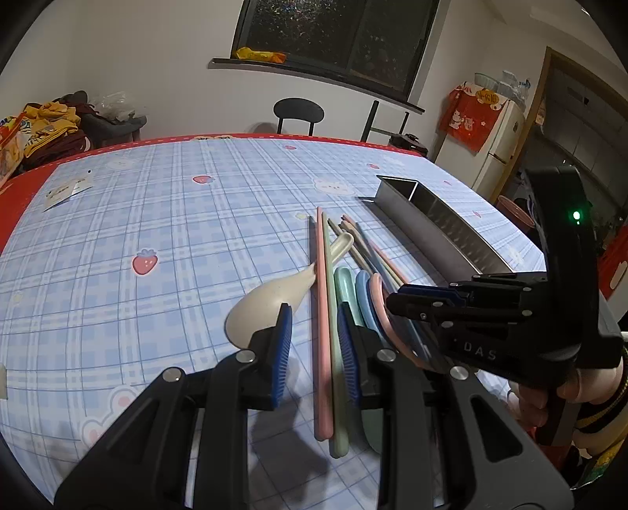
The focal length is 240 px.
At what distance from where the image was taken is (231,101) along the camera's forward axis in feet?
3.228

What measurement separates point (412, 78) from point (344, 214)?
6.320 ft

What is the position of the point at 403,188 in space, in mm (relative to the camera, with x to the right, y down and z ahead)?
(144, -102, 361)

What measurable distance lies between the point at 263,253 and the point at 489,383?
0.806ft

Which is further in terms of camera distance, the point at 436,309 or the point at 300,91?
the point at 300,91

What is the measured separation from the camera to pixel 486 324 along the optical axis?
102 mm

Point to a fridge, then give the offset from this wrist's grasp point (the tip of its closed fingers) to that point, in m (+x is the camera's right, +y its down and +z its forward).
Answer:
[498,141], offset (1.386, -0.868, 1.150)

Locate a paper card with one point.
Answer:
(66, 188)

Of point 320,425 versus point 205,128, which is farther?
point 205,128

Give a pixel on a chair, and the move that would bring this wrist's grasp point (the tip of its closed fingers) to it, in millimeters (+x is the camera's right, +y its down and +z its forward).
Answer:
(298, 111), offset (-76, -704, 886)

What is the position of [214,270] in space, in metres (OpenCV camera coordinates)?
(-0.081, 0.016, 0.186)

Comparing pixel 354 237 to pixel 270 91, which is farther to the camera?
pixel 270 91

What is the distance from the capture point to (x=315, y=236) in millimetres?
253

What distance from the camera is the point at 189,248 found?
196mm

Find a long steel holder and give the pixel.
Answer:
(442, 232)

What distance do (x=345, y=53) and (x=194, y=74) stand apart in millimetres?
936

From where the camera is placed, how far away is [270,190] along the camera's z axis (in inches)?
12.04

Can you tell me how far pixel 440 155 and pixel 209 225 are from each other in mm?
2129

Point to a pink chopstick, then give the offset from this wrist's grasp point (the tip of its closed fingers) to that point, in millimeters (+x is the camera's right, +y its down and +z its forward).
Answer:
(320,295), offset (5, -2, 52)

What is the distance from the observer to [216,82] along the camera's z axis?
0.873 meters

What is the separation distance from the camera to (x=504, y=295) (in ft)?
0.431

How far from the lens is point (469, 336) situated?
102 millimetres

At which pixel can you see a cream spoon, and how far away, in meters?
(266,301), 0.157 meters
